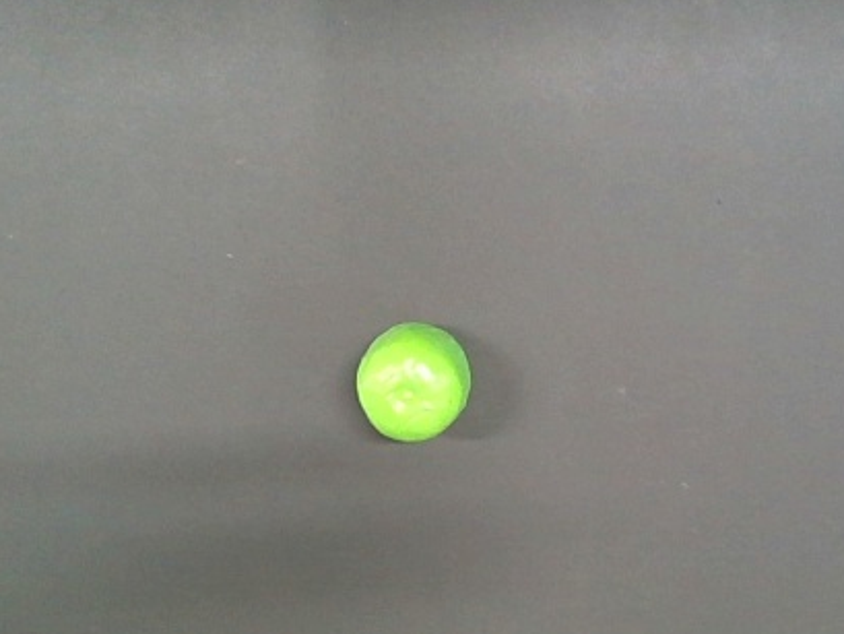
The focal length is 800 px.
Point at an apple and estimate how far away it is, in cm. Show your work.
Pixel: (411, 381)
Edges: (413, 323), (413, 442)
Size in the image = 442 − 323 = 119 px
Actual size ≈ 8.0 cm
Depth = focal length × actual size ÷ size in the image = 800 × 8.0 ÷ 119 = 53.8 cm
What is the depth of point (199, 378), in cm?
57.6
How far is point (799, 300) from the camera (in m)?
0.560
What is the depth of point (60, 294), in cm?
56.2
